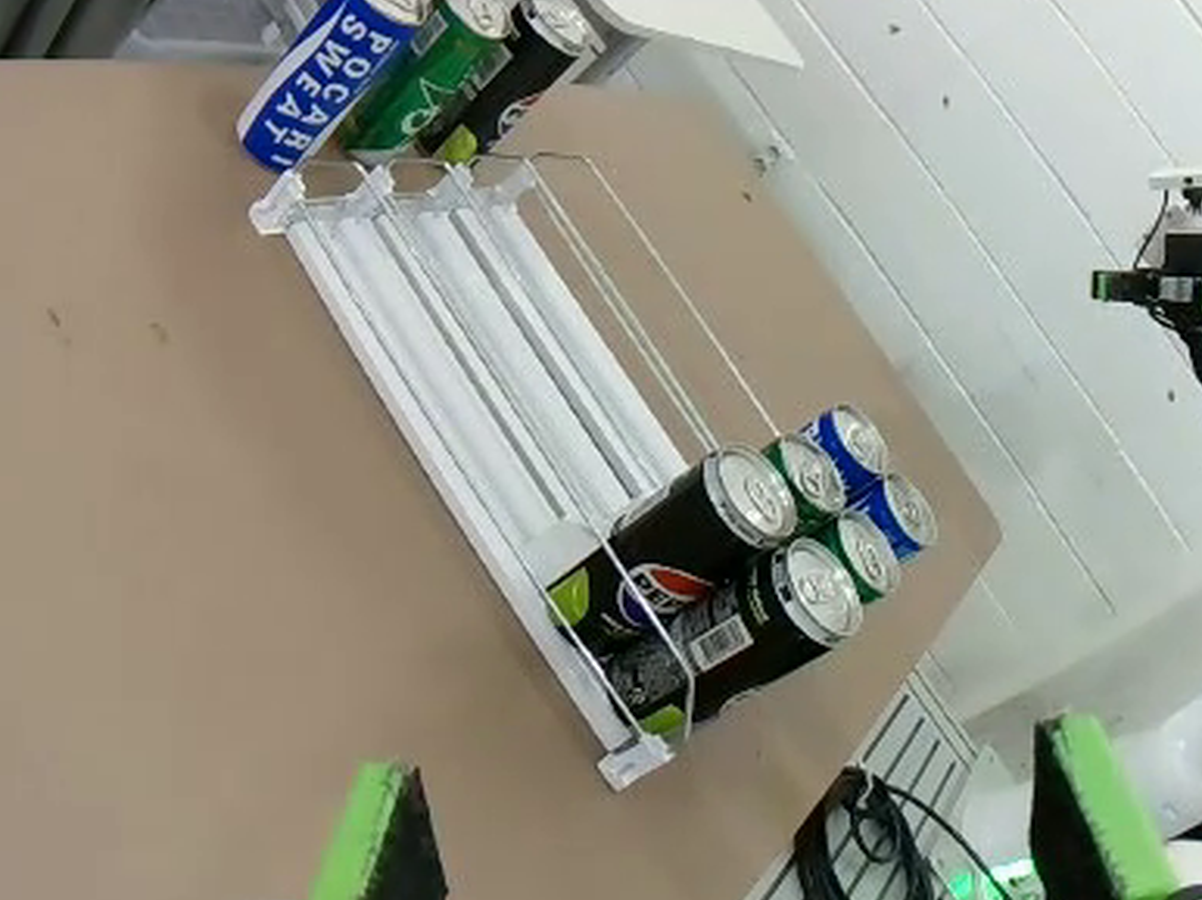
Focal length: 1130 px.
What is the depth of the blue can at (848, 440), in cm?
67.3
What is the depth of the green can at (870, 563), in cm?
63.2
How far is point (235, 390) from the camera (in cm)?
51.4
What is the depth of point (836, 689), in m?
0.777
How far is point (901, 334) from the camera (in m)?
2.216
